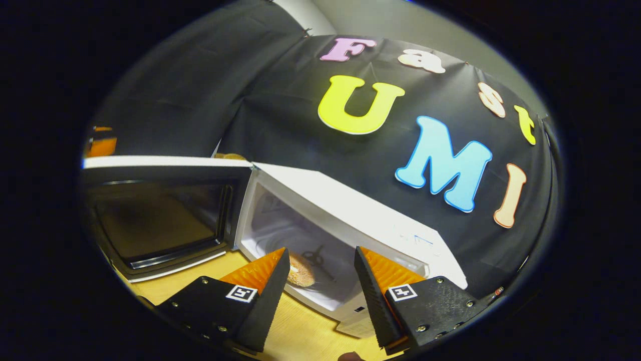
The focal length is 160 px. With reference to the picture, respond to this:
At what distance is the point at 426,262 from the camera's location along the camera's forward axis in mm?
129

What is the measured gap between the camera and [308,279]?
25.0 cm

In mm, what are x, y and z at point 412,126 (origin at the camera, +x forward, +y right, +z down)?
(491, 342, -245)

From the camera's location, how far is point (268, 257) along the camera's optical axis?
11.8 centimetres

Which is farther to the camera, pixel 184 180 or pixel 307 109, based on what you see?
pixel 307 109

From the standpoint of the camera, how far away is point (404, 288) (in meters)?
0.063

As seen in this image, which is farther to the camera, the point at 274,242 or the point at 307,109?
the point at 307,109

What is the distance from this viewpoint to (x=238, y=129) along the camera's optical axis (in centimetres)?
75.4

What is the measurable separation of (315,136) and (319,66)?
0.486 meters

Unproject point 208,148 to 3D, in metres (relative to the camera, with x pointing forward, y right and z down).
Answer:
(0.749, -0.664, -0.239)

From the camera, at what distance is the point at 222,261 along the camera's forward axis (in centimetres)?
26.3

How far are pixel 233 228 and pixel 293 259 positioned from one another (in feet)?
0.478

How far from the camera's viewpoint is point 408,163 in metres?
0.498

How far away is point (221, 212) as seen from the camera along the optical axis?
256 mm

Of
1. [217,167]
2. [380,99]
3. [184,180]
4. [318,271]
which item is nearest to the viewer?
[184,180]

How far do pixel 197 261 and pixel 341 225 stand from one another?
0.285 metres

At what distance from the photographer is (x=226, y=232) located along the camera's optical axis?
0.927 ft

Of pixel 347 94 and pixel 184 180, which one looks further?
pixel 347 94

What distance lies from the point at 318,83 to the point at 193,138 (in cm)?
82.8

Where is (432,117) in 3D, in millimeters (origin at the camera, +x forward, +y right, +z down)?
(456, 427, -289)

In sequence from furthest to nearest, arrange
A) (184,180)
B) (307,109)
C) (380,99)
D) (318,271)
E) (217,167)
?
(307,109) > (380,99) > (318,271) > (217,167) > (184,180)

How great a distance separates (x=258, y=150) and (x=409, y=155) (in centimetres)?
68.4

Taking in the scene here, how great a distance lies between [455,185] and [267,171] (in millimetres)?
587
